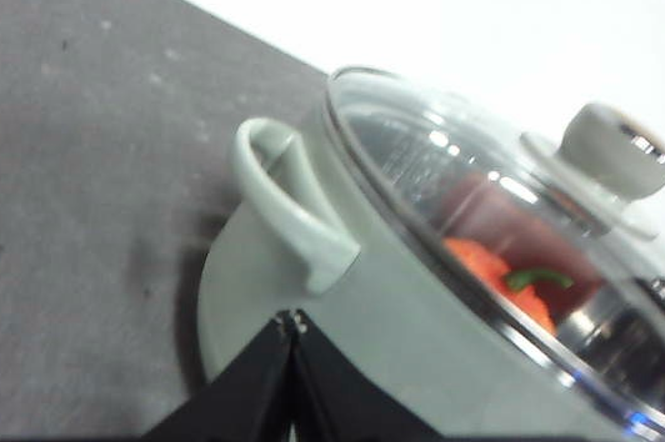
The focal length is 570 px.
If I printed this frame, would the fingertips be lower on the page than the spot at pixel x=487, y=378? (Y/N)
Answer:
N
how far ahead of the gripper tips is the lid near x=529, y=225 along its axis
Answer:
18.7 cm
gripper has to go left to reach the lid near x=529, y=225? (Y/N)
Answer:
N
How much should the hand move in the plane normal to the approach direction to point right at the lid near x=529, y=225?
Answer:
right by 13.6 cm and down by 4.8 cm
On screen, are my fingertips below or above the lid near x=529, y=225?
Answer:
below
